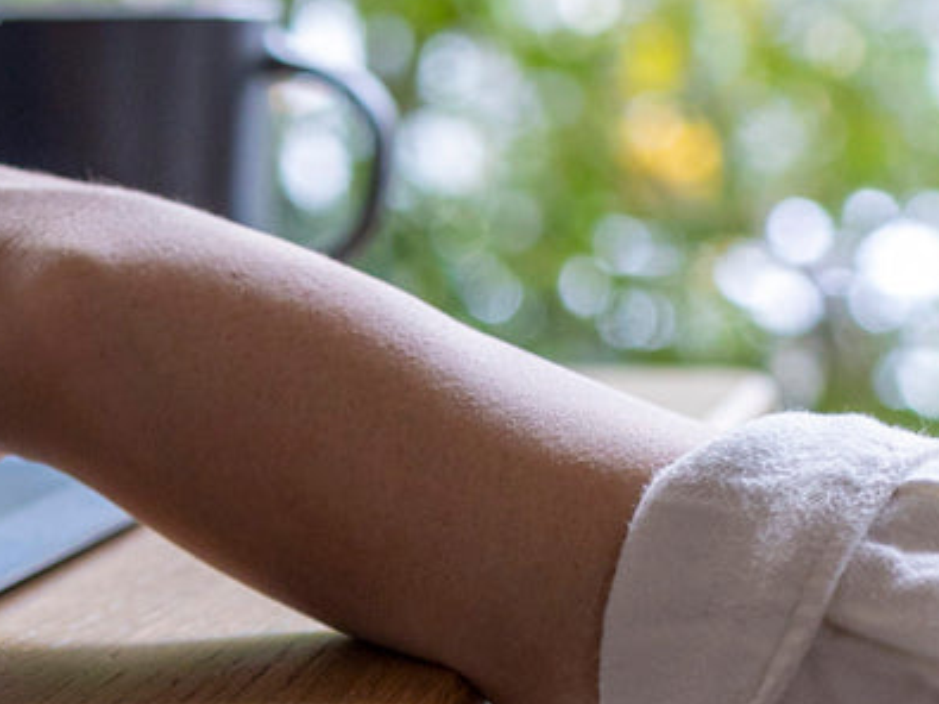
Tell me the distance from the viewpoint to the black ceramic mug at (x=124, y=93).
Maybe 116.7 cm.
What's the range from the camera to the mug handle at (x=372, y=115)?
It's 120.6 cm away.
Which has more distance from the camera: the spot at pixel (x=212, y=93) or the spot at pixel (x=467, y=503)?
The spot at pixel (x=212, y=93) lies farther out.
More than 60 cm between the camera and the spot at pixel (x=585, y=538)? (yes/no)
Yes
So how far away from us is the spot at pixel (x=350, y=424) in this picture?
85.4 cm, roughly.
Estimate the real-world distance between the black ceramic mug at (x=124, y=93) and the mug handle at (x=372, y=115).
7.3 cm or so.
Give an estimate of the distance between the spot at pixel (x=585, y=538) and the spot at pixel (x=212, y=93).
Around 36.0 cm, point to point.
